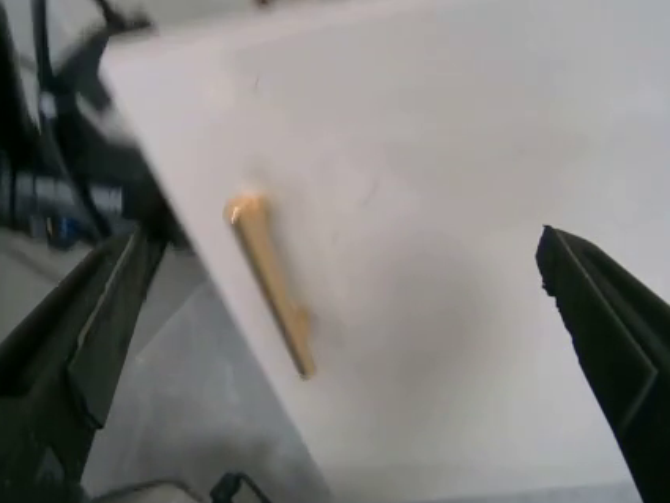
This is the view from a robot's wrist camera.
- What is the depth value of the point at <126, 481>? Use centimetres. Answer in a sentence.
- It's roughly 89.3 cm from the lens.
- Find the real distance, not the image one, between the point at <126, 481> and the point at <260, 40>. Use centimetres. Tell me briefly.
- ~92.6 cm
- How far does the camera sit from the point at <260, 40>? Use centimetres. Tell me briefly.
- Somewhere near 18.2 cm.
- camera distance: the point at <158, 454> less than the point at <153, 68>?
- no
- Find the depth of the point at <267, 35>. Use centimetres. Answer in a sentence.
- It's about 18.2 cm away.
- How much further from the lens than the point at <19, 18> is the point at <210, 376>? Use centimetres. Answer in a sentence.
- I'd say 37.6 cm.
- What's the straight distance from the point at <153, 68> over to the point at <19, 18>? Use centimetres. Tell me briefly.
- 56.5 cm or so.
